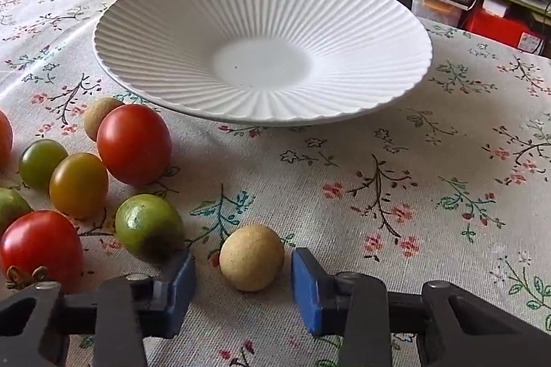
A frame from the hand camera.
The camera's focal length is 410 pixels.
When you look at this picture and think about how far things are from the camera, which would you say is nearer, the tan round fruit at (251, 258) or the floral counter at (522, 186)? Answer in a sentence.
=> Between the tan round fruit at (251, 258) and the floral counter at (522, 186), the one closer to the camera is the tan round fruit.
Estimate the tan round fruit at (251, 258)'s real width, not how big it looks in the image. Answer in a sentence.
=> The tan round fruit at (251, 258) is roughly 2.4cm across.
What's the camera depth reading for the empty white plate at (162, 48)? Answer in a sentence.
=> The depth of the empty white plate at (162, 48) is 25.0cm.
